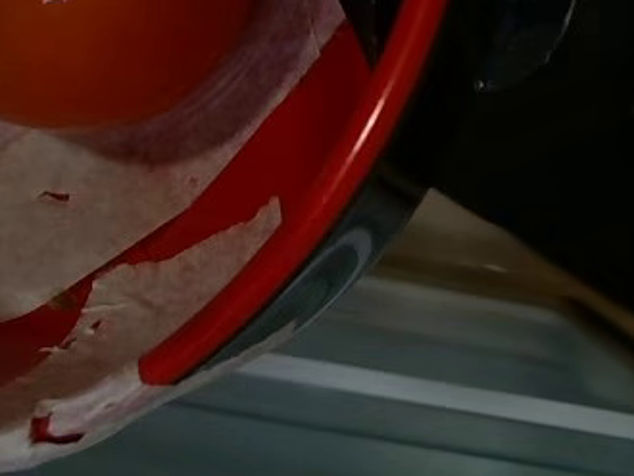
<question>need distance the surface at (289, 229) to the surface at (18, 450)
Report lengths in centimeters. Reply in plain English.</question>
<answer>The straight-line distance between the surface at (289, 229) and the surface at (18, 450) is 3.8 centimeters.</answer>
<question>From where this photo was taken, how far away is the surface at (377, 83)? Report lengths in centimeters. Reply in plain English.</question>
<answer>Relative to the camera, the surface at (377, 83) sits at a depth of 5.9 centimeters.</answer>
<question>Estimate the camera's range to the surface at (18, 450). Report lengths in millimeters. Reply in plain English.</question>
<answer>The surface at (18, 450) sits 78 millimeters from the camera.</answer>
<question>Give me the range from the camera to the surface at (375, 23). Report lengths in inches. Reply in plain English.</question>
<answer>From where the picture was taken, the surface at (375, 23) is about 2.6 inches away.</answer>
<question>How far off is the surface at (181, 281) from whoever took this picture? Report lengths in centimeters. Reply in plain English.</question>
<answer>The distance from the camera to the surface at (181, 281) is 12.1 centimeters.</answer>
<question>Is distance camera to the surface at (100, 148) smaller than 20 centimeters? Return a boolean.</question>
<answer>True</answer>
